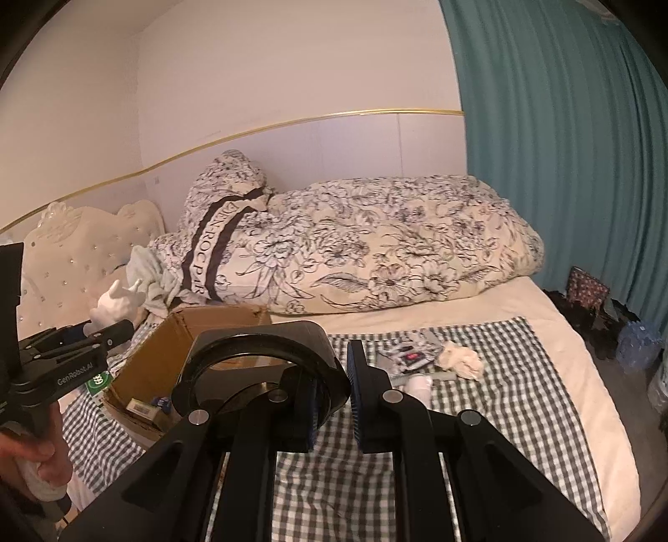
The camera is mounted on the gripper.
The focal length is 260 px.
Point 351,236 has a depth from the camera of 671 mm.
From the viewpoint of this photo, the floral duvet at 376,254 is 637 mm away.
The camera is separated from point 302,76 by 1012 mm.
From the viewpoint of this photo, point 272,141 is 1201 mm away.
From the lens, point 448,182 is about 789 mm away.
